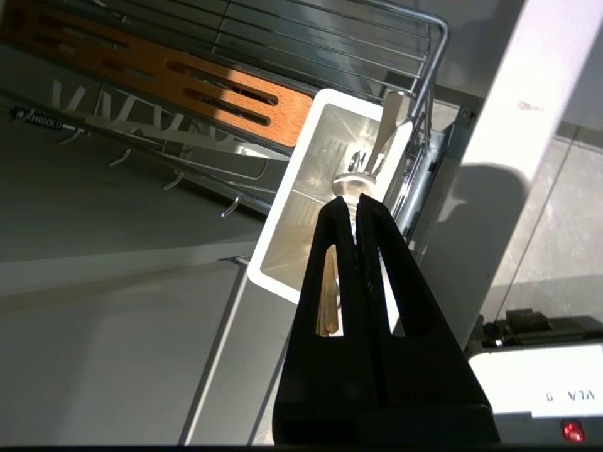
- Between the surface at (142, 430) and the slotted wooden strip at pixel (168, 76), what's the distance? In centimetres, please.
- Around 35 cm, point to point.
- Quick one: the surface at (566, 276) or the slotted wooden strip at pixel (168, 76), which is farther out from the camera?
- The surface at (566, 276) sits farther back.
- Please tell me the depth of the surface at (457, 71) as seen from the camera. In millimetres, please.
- Around 588 mm.
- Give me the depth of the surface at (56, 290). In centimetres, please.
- About 27 cm from the camera.
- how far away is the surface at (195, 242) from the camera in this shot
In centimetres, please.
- About 40 cm from the camera.
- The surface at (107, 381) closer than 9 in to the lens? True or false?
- False.
